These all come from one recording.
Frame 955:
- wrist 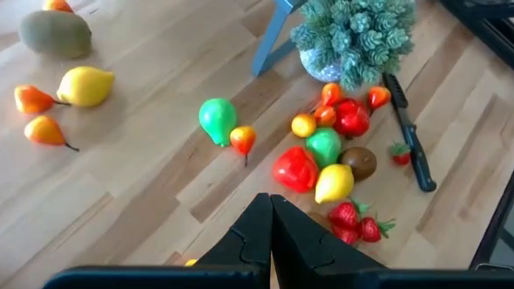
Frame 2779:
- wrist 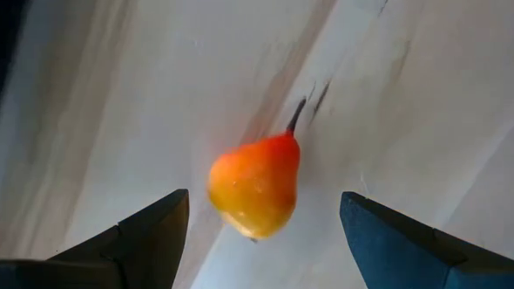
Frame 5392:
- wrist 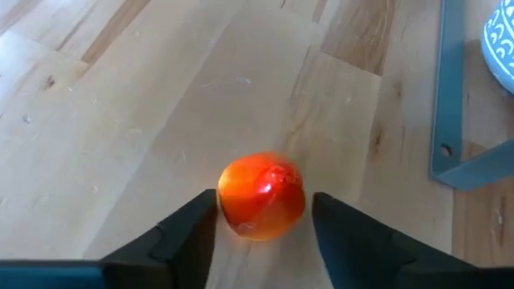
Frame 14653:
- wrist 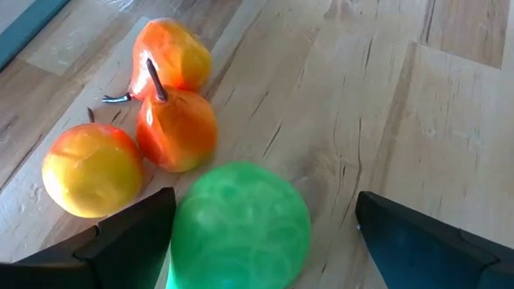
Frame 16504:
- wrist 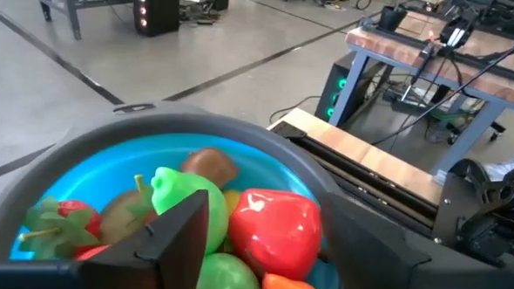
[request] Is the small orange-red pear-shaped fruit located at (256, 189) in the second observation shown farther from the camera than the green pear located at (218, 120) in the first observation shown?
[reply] no
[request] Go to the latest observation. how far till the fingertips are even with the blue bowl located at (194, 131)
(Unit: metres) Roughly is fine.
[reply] approx. 0.13 m
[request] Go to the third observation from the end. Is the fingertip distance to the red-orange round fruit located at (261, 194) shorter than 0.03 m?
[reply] yes
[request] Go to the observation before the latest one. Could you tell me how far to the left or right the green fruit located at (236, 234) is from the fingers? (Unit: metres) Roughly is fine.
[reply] 0.01 m left
